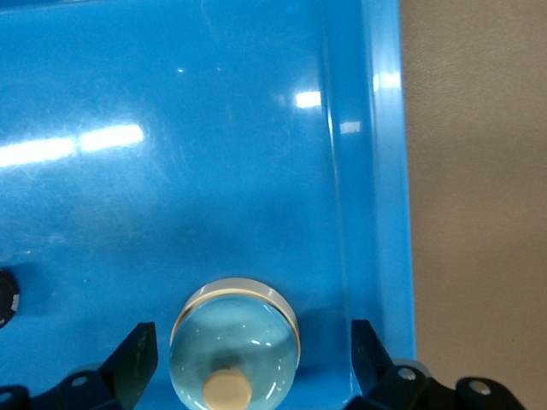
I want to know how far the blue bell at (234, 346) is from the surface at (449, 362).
Estimated: 12.0 cm.
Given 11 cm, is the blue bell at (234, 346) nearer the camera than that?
no
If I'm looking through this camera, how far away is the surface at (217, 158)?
Roughly 15.7 cm from the viewpoint.
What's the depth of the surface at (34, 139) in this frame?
The camera is 15.7 cm from the surface at (34, 139).
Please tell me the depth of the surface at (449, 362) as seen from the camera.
That's 17.6 cm.
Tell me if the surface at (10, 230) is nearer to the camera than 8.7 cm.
no
